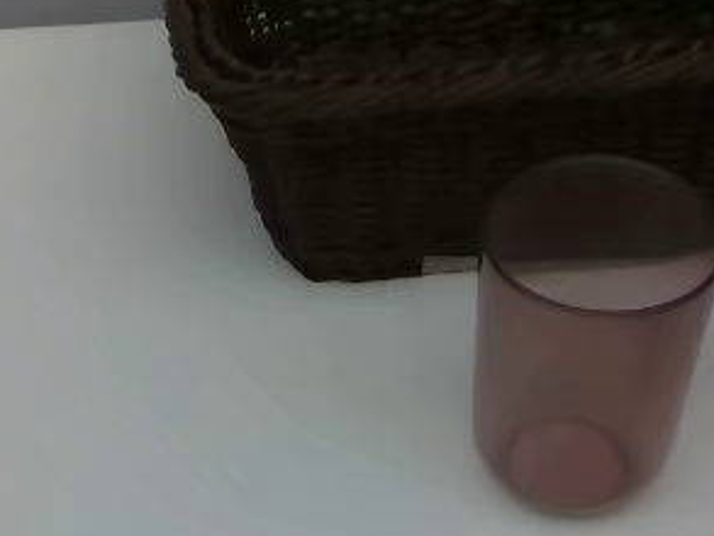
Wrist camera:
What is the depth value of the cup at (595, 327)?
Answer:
40 cm
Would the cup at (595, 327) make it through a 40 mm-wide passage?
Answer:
Nope
